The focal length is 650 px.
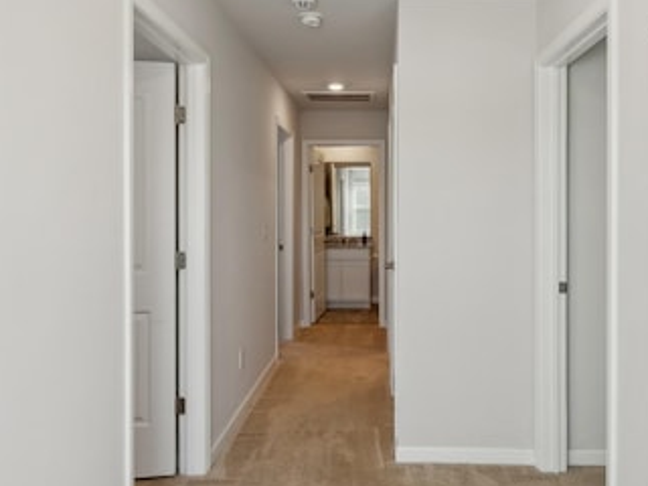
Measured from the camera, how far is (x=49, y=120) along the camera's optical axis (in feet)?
5.65

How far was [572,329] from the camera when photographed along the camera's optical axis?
3272 millimetres

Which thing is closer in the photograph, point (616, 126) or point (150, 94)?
point (616, 126)

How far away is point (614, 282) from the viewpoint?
2170 millimetres

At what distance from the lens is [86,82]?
1928 millimetres

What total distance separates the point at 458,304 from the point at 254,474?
132 cm

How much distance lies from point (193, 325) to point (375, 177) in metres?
5.81

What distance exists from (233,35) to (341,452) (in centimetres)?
245

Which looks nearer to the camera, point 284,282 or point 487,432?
point 487,432

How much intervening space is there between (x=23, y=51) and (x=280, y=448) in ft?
8.53

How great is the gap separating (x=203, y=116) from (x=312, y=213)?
14.1ft

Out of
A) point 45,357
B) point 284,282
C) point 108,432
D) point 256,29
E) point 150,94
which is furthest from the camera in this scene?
point 284,282

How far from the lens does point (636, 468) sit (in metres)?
2.02

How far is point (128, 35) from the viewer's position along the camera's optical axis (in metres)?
2.19

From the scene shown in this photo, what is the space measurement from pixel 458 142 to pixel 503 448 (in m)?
1.59

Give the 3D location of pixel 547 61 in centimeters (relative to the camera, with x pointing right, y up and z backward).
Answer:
(107, 87, -299)

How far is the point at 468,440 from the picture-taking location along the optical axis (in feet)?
11.0

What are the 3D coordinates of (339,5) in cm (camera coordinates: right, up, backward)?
(9, 127, -340)

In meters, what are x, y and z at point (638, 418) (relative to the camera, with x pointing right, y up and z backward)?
(0.99, -0.55, -2.00)

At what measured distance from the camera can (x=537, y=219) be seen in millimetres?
3160

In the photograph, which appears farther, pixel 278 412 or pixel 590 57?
pixel 278 412

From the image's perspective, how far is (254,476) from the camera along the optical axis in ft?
10.5

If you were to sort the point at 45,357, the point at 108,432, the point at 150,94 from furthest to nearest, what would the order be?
the point at 150,94, the point at 108,432, the point at 45,357
